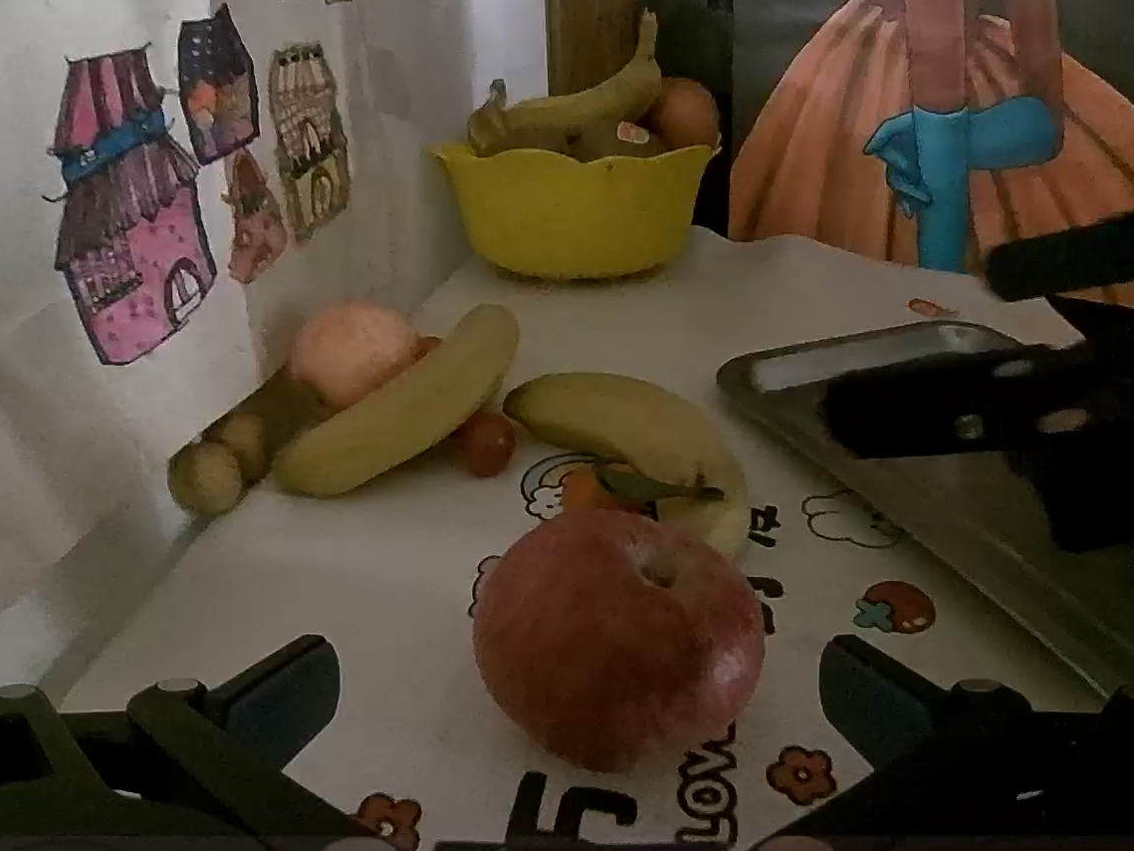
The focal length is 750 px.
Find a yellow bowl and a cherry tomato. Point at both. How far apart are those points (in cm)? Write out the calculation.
Yellow bowl: pixel (571, 203), depth: about 46.5 cm
Cherry tomato: pixel (485, 442), depth: about 30.7 cm
Difference across the image: about 16.4 cm
Depth difference = 46.5 - 30.7 = 15.8 cm
Total distance = sqrt(difference across the image^2 + depth difference^2) = sqrt(16.4^2 + 15.8^2) = 22.8 cm
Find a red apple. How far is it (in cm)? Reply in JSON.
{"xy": [621, 644], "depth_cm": 16.0}
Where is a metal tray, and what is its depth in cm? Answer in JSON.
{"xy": [1118, 602], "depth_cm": 22.1}
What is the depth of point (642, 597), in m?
0.165
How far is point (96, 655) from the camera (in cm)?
21.3
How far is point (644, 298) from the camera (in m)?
0.504
